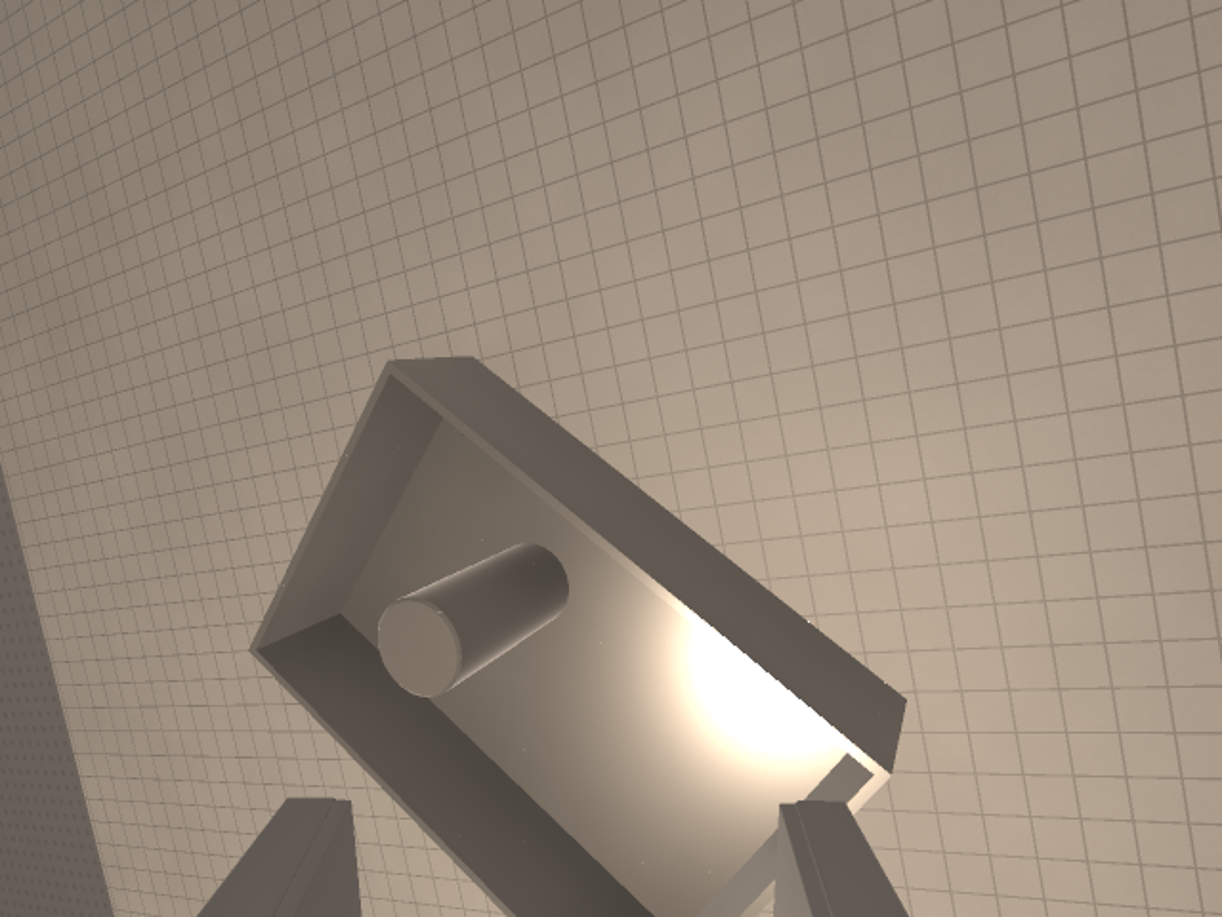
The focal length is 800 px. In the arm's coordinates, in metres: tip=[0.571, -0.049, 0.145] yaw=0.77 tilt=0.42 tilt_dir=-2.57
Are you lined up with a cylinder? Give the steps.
Cylinder: pixel (470, 618)
Where the gripper would land: (781, 590)
Offset right in the image ≈ -0.068 m
Offset up in the image ≈ 0.000 m
Image right, in the arm's axes = (cos(yaw), sin(yaw)) = (cos(0.77), sin(0.77)) = (0.718, 0.696)
Image up, in the arm's axes = (-sin(yaw), cos(yaw)) = (-0.696, 0.718)
Move = offset right × image right + offset up × image up = -0.068 × (0.718, 0.696) + 0.000 × (-0.696, 0.718) = (-0.049, -0.047) m
Target = tip + move = (0.571, -0.049) + (-0.049, -0.047) = (0.522, -0.096) m
Length of the move = √((-0.049)² + (-0.047)²) = 0.068 m
Lined up (within 0.02 m)? 0.068 ≥ 0.02, so no
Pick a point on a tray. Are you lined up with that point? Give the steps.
Tray: pixel (594, 703)
Where the gripper would land: (781, 590)
Offset right in the image ≈ -0.057 m
Offset up in the image ≈ -0.045 m
Image right, in the arm's axes = (cos(yaw), sin(yaw)) = (cos(0.77), sin(0.77)) = (0.718, 0.696)
Image up, in the arm's axes = (-sin(yaw), cos(yaw)) = (-0.696, 0.718)
Move = offset right × image right + offset up × image up = -0.057 × (0.718, 0.696) + (-0.045) × (-0.696, 0.718) = (-0.010, -0.072) m
Target = tip + move = (0.571, -0.049) + (-0.010, -0.072) = (0.561, -0.121) m
Length of the move = √((-0.010)² + (-0.072)²) = 0.073 m
Lined up (within 0.02 m)? 0.073 ≥ 0.02, so no
